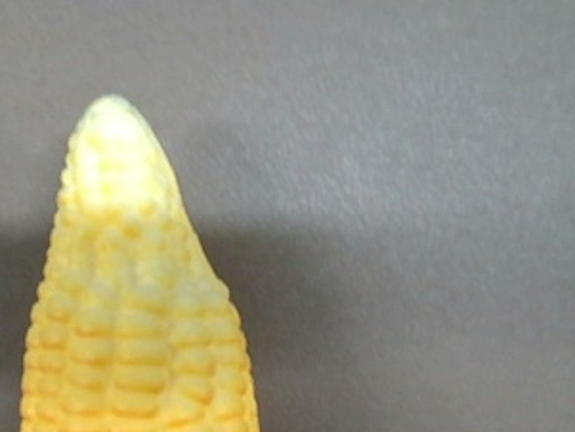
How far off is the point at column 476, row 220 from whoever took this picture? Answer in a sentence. The point at column 476, row 220 has a depth from the camera of 14.9 cm.
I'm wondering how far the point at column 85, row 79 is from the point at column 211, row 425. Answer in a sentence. The straight-line distance between the point at column 211, row 425 and the point at column 85, row 79 is 7.0 cm.
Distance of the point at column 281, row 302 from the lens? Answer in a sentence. As far as I can tell, the point at column 281, row 302 is 14.5 cm from the camera.
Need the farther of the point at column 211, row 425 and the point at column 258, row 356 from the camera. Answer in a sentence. Of the point at column 211, row 425 and the point at column 258, row 356, the more distant from the viewpoint is the point at column 258, row 356.
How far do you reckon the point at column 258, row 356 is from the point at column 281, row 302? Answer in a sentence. The actual distance between the point at column 258, row 356 and the point at column 281, row 302 is close to 1.2 cm.
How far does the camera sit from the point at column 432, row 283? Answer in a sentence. From where the picture was taken, the point at column 432, row 283 is about 14.8 cm away.
